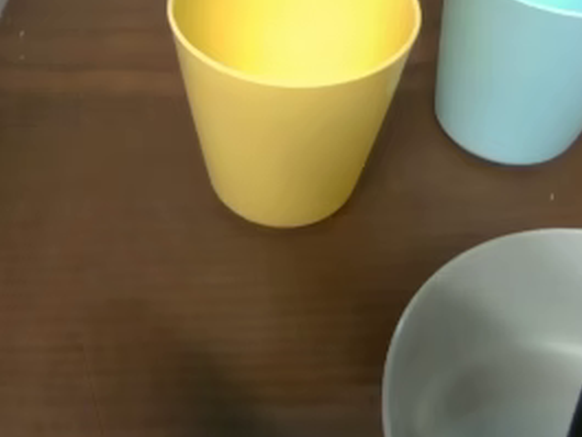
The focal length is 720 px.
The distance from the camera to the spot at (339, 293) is 24.8 cm.
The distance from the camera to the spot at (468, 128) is 28.0 cm.
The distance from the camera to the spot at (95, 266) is 24.8 cm.
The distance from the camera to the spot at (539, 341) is 23.6 cm.
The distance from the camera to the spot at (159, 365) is 22.7 cm.
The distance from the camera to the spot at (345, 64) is 25.1 cm.
